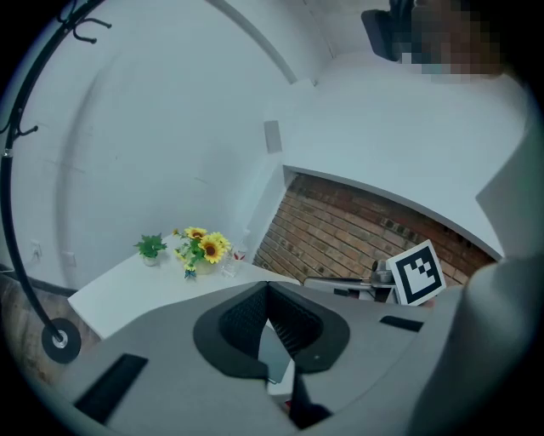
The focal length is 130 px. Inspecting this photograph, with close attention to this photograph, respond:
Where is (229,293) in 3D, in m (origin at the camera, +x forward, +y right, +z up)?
(0.081, -0.028, -0.053)

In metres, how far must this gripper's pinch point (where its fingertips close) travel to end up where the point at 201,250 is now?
0.379

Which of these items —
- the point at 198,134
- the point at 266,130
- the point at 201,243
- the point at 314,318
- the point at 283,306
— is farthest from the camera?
the point at 266,130

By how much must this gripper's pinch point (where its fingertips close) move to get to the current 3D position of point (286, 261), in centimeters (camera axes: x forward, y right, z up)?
(75.7, 10.9, -24.6)

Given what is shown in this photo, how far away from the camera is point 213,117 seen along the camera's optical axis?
59.0cm

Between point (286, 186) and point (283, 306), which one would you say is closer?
point (283, 306)

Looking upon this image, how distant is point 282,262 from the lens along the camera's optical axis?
0.883 metres

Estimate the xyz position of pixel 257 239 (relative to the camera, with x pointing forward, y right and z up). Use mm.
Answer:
(1021, -98, -173)

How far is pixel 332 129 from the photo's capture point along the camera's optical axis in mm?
688

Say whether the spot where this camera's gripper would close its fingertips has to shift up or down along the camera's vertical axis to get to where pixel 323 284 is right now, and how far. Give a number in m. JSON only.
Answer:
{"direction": "down", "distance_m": 0.042}

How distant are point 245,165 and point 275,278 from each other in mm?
754

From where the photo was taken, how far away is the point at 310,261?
30.19 inches

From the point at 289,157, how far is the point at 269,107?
0.408 metres

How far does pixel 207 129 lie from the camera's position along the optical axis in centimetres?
60.2

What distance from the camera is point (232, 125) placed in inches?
26.69

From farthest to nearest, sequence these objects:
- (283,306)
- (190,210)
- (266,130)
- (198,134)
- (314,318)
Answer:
(266,130) → (190,210) → (198,134) → (283,306) → (314,318)

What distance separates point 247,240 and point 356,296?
0.867 metres

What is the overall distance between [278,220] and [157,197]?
2.655ft

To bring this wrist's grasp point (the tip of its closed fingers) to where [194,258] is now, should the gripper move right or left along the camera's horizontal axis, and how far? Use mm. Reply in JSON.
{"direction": "left", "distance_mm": 261}

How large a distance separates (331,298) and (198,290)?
1.484 ft

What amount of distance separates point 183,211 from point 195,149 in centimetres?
37.0

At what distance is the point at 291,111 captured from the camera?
0.749m

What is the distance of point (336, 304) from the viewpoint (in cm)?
6.5

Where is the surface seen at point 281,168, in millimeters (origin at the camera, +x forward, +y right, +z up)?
(902, 86, 367)

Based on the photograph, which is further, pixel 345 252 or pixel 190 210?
pixel 190 210

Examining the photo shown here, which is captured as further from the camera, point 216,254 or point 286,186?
point 286,186

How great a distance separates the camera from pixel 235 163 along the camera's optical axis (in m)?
0.795
